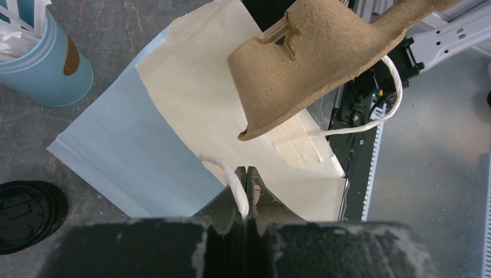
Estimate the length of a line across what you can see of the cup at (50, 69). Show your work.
Actual size ≈ 10.1 cm
Endpoints: (27, 95), (74, 44)
Size in pixels = √((74 - 27)² + (95 - 44)²) = 69 px
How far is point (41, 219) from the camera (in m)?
0.338
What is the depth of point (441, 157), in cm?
60.5
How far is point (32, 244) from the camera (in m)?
0.325
